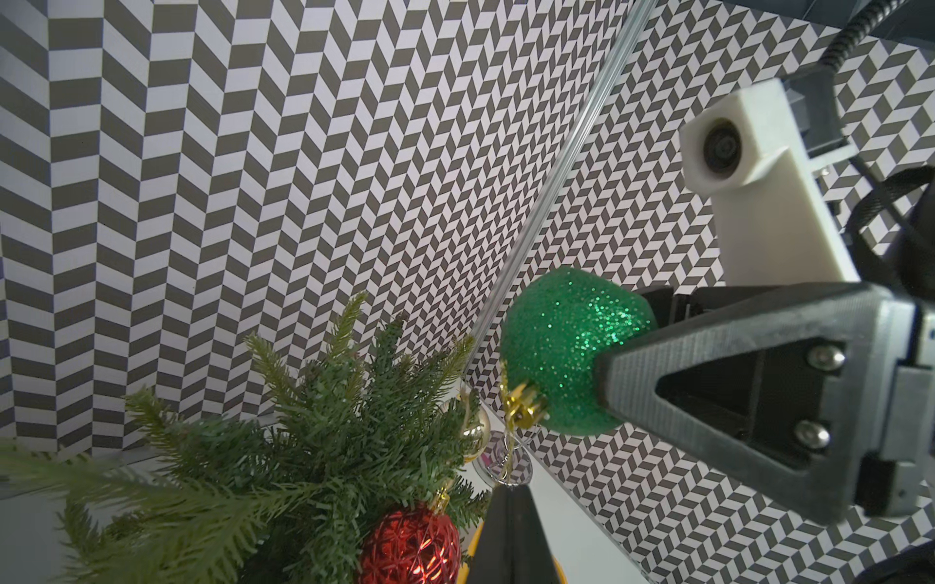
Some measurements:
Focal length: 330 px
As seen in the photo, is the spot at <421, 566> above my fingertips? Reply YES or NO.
NO.
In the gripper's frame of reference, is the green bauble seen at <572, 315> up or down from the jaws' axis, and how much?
The gripper's vertical error to the green bauble seen at <572, 315>, expressed in its own frame, is 4.1 centimeters up.
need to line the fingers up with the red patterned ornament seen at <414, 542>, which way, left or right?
The side of the gripper that the red patterned ornament seen at <414, 542> is on is the left.
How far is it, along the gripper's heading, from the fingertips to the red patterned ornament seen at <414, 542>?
For the fingertips to be even with the red patterned ornament seen at <414, 542>, the arm must advance 3.3 centimeters.
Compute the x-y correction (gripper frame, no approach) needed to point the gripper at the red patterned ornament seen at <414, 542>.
To center the red patterned ornament seen at <414, 542> on the tool axis, the gripper moves 3.8 centimeters left and 8.0 centimeters down.
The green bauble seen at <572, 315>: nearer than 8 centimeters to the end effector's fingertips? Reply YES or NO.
YES
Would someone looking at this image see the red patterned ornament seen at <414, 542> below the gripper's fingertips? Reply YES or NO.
YES.
